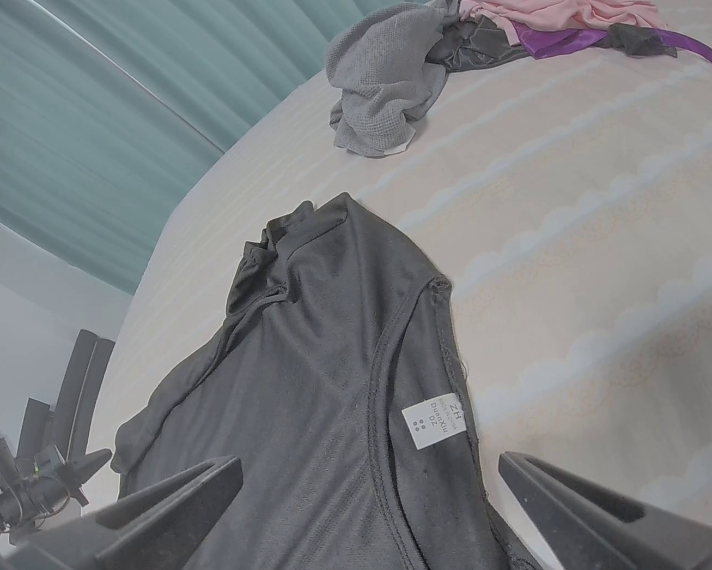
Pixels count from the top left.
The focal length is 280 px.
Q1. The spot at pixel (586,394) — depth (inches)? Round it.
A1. Maybe 4 in.

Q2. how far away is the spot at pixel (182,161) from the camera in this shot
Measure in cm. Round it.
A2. I'd estimate 144 cm.

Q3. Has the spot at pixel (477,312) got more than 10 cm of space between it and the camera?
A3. yes

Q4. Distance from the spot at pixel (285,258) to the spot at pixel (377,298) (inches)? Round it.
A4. Best guess: 5 in.

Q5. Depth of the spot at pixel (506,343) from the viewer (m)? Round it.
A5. The camera is 0.14 m from the spot at pixel (506,343).

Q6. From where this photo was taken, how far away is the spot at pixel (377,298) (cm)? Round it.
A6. It's 20 cm away.

